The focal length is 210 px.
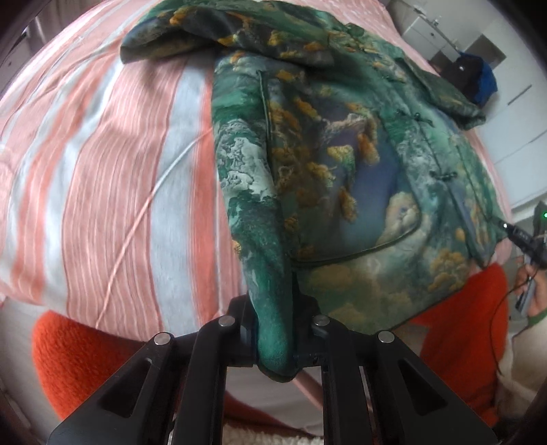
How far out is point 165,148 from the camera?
114 mm

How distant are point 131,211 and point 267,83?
115mm

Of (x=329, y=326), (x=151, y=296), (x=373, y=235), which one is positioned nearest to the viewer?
(x=329, y=326)

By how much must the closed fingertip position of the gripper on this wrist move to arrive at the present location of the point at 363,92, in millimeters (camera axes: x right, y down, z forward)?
(87, -163, 27)

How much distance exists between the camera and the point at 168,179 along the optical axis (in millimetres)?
110

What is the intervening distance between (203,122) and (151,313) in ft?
0.40

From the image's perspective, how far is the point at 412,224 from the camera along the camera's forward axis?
13.0 cm

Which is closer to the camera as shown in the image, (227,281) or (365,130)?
(227,281)

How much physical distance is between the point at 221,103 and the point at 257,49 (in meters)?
0.07

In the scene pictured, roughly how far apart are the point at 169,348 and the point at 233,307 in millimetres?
32

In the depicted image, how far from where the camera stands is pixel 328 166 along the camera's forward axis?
0.395 feet

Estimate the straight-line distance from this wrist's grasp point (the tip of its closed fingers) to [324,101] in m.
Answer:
0.14

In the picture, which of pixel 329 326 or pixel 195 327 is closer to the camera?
pixel 329 326

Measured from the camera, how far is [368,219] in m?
0.12

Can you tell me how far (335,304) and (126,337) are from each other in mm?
119

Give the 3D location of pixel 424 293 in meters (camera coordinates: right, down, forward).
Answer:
(0.112, 0.048, 0.120)

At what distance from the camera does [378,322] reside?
0.361 ft

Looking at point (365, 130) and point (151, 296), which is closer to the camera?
point (151, 296)

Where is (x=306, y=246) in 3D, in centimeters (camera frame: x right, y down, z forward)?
(1.9, 1.0, 11.1)

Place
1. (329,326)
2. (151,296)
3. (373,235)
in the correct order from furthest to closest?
1. (373,235)
2. (151,296)
3. (329,326)

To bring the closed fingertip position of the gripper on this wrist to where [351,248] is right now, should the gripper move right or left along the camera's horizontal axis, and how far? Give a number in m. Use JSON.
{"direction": "right", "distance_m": 0.046}

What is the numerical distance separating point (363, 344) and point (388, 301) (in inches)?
2.44

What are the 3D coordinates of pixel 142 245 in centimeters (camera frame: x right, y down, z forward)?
(-7.0, 0.9, 9.9)

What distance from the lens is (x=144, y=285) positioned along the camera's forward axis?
9.4 centimetres

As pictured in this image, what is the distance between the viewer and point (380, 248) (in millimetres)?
120

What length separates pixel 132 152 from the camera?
0.354ft

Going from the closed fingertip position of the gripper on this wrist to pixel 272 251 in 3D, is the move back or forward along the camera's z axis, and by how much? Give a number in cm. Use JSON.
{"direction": "back", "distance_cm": 4.6}
